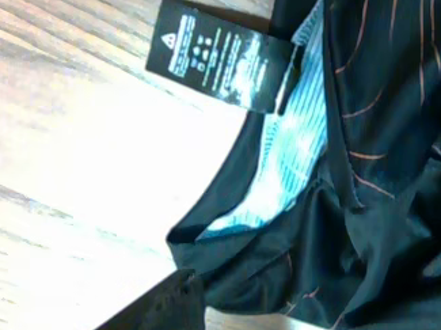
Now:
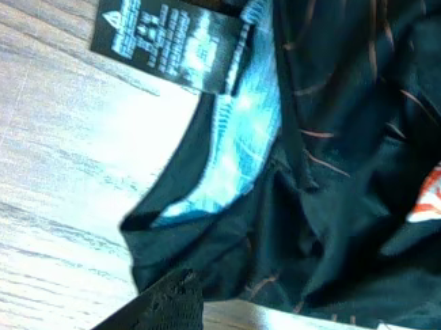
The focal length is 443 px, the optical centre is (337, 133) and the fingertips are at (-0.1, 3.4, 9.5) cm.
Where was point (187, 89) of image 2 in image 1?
[236, 108]
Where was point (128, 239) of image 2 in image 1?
[173, 251]
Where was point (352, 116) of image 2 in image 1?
[398, 138]
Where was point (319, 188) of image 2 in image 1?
[364, 208]
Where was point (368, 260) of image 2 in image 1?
[409, 281]
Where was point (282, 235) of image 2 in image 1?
[324, 253]
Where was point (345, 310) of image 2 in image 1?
out of view
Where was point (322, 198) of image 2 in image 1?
[366, 219]
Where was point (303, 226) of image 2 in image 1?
[345, 244]
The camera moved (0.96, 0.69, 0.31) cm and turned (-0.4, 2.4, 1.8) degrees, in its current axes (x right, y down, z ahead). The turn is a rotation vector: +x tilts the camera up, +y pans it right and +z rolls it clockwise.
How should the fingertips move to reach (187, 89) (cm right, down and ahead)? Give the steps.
In image 1: (236, 108)
Lens distortion: small
With the camera's turn undone = (236, 108) rotated by (0.4, -2.4, -1.8) degrees = (215, 108)
Shift in x = 215 - 187 = 28 px
Pixels from centre = 215 - 337 = -122 px
Depth = (focal length * move right - pixels from centre * move ahead) / shift = (443 * 0.96 - (-122) * 0.31) / 28 = (425.28 - (-37.82)) / 28 = 463.1 / 28 = 16.5 cm
Right of the camera = (x - centre x) * depth / focal length = (187 - 337) * 16.5 / 443 = -5.6 cm
Down from the camera = (y - centre y) * depth / focal length = (89 - 133) * 16.5 / 443 = -1.6 cm
Offset = (right, down, depth) - fingertips = (-5.6, -1.6, 16.5) - (-0.1, 3.4, 9.5) = (-5.5, -5.0, 7.0) cm
Would the fingertips close on that exact spot? no
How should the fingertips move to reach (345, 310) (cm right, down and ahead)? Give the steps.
In image 1: out of view, so can't triangulate
Depth ≈ 19.4 cm
Right of the camera = (x - centre x) * depth / focal length = (345 - 337) * 19.4 / 443 = 0.4 cm
Down from the camera = (y - centre y) * depth / focal length = (310 - 133) * 19.4 / 443 = 7.8 cm
Offset = (right, down, depth) - fingertips = (0.4, 7.8, 19.4) - (-0.1, 3.4, 9.5) = (0.5, 4.4, 9.9) cm
Would the fingertips close on that exact spot? no
